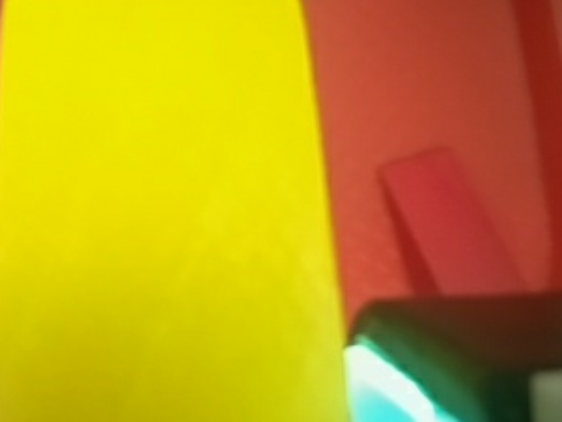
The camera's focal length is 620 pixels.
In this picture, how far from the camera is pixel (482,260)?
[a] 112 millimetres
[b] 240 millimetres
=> [b]
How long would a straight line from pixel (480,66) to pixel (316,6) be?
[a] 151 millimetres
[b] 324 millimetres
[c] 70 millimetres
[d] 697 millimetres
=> [c]
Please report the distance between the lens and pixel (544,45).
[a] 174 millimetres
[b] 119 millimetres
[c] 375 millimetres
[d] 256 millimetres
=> [d]
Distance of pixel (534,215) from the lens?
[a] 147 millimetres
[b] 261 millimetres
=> [b]
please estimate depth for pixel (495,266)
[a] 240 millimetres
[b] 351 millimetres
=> [a]
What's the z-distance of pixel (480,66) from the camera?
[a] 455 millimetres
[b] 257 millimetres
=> [b]
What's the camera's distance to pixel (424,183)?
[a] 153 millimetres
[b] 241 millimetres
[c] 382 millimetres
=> [b]
